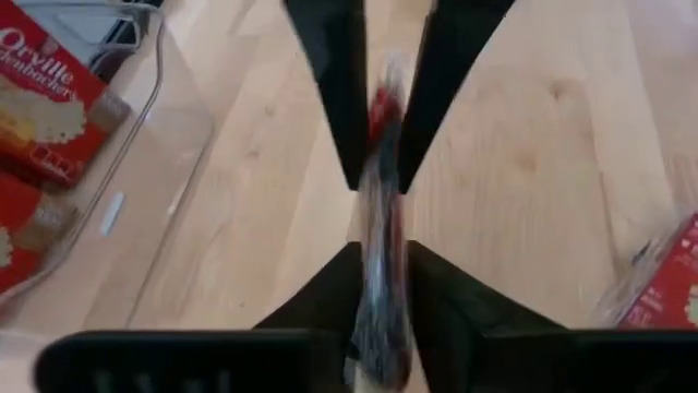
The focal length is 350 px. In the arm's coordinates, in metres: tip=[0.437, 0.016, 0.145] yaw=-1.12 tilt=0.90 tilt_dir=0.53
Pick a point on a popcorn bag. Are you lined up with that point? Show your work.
Popcorn bag: pixel (61, 109)
Spot straight below the gripper: (384, 261)
Error right in the picture ≈ -0.270 m
Error up in the picture ≈ 0.183 m
Picture right, in the arm's axes = (cos(yaw), sin(yaw)) = (cos(-1.12), sin(-1.12)) = (0.436, -0.900)
Picture up, in the arm's axes = (-sin(yaw), cos(yaw)) = (0.900, 0.436)
Move = error right × picture right + error up × picture up = -0.270 × (0.436, -0.900) + 0.183 × (0.900, 0.436) = (0.047, 0.323) m
New position = tip + move = (0.437, 0.016) + (0.047, 0.323) = (0.484, 0.339) m
Length of the move = √(0.047² + 0.323²) = 0.326 m
Lined up (within 0.02 m)? 0.326 ≥ 0.02, so no
